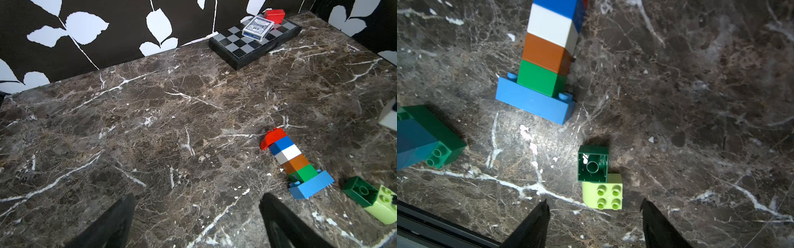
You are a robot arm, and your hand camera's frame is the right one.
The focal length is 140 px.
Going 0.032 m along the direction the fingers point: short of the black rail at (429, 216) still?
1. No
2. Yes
2

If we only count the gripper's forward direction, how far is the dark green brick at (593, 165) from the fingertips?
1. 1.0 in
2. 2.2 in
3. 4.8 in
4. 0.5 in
2

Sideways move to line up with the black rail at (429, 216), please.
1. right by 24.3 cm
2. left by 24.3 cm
2

